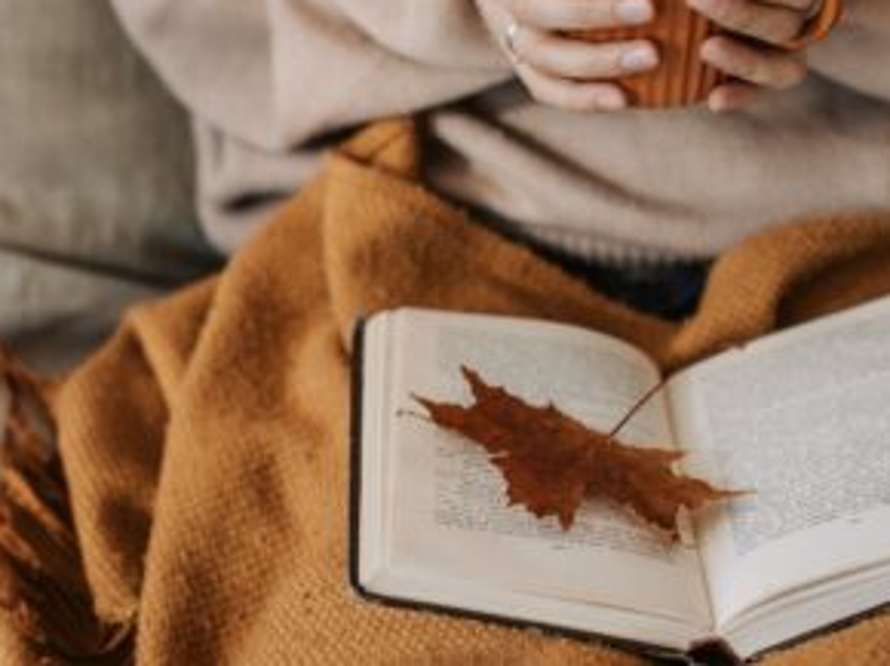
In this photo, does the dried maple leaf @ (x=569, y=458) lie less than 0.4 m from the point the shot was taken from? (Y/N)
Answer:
N.
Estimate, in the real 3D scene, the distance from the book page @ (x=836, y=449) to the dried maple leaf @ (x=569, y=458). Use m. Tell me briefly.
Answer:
Close to 0.096 m.
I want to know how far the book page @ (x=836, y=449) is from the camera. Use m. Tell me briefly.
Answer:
0.856 m.
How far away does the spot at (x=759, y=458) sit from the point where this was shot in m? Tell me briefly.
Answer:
It's roughly 0.862 m from the lens.
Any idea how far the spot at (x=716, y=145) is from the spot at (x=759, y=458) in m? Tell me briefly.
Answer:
Around 0.176 m, point to point.
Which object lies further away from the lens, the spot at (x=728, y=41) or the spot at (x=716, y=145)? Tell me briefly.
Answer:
I'd go with the spot at (x=716, y=145).
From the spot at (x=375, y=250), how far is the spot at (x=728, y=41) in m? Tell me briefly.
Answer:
Just about 0.193 m.
